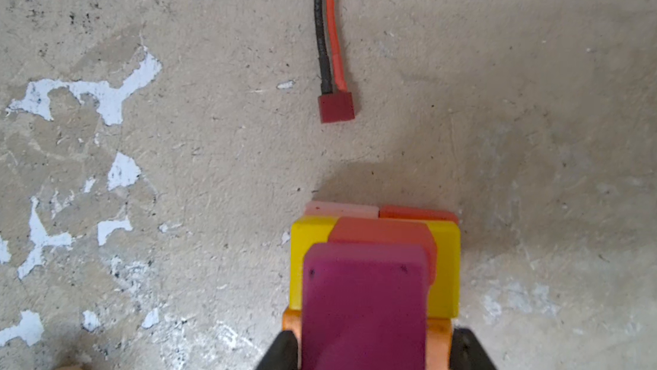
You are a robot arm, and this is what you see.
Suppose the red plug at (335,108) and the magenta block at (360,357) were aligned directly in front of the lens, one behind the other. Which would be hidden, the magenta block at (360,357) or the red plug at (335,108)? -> The red plug
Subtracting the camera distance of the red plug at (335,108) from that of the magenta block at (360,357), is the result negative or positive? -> Negative
